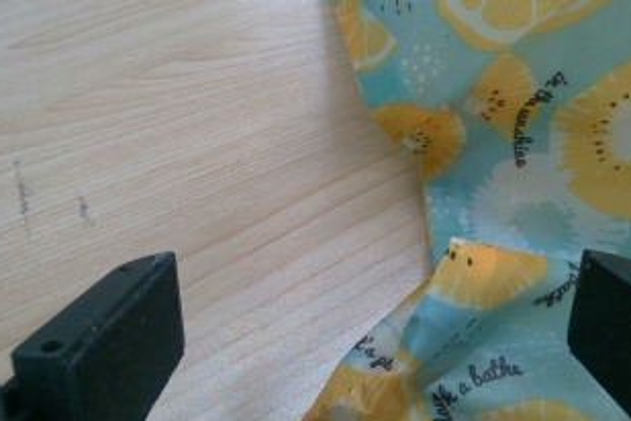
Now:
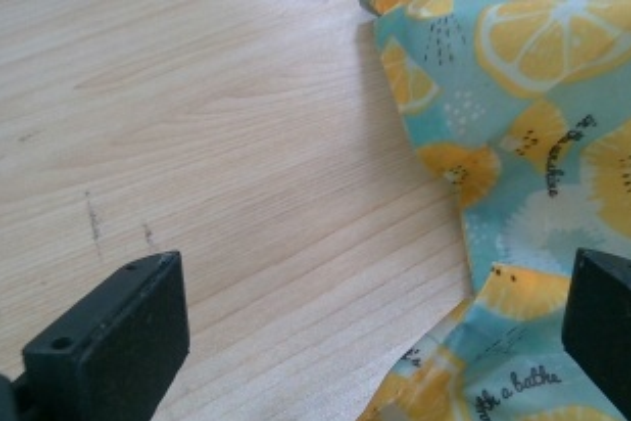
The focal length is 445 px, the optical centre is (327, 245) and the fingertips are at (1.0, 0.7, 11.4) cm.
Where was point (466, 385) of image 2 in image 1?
[422, 383]
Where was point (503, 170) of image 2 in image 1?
[468, 137]
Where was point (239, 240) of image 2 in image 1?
[184, 214]
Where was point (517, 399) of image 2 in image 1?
[476, 394]
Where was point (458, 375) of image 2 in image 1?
[413, 373]
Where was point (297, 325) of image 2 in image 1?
[242, 307]
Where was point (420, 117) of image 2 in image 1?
[375, 74]
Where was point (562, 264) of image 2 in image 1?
[530, 241]
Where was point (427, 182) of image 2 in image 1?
[391, 153]
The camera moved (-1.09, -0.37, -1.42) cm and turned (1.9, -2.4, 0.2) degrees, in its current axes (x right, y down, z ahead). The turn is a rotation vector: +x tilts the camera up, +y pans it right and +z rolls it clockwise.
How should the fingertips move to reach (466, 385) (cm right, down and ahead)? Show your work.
In image 1: (422, 383)
Lens distortion: small
With the camera's turn undone = (422, 383) rotated by (-1.9, 2.4, -0.2) degrees = (443, 400)
Shift in x = 443 - 466 = -23 px
Pixels from centre = 443 - 327 = 116 px
Depth = (focal length * move right - pixels from centre * move ahead) / shift = (445 * (-1.09) - 116 * (-1.42)) / (-23) = (-485.05 - (-164.72)) / (-23) = -320.33 / (-23) = 13.9 cm
Right of the camera = (x - centre x) * depth / focal length = (466 - 327) * 13.9 / 445 = 4.3 cm
Down from the camera = (y - centre y) * depth / focal length = (385 - 245) * 13.9 / 445 = 4.4 cm
Offset = (right, down, depth) - fingertips = (4.3, 4.4, 13.9) - (1.0, 0.7, 11.4) = (3.3, 3.7, 2.5) cm
Is that point where the fingertips would close? no
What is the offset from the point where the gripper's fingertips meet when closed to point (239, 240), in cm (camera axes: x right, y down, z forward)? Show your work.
In image 1: (184, 214)
Lens distortion: small
With the camera's turn undone = (184, 214) rotated by (-1.9, 2.4, -0.2) degrees = (204, 230)
Shift in x = 204 - 239 = -35 px
Pixels from centre = 204 - 327 = -123 px
Depth = (focal length * move right - pixels from centre * move ahead) / shift = (445 * (-1.09) - (-123) * (-1.42)) / (-35) = (-485.05 - 174.66) / (-35) = -659.71 / (-35) = 18.8 cm
Right of the camera = (x - centre x) * depth / focal length = (239 - 327) * 18.8 / 445 = -3.7 cm
Down from the camera = (y - centre y) * depth / focal length = (240 - 245) * 18.8 / 445 = -0.2 cm
Offset = (right, down, depth) - fingertips = (-3.7, -0.2, 18.8) - (1.0, 0.7, 11.4) = (-4.7, -0.9, 7.4) cm
Is that point where the fingertips would close? no
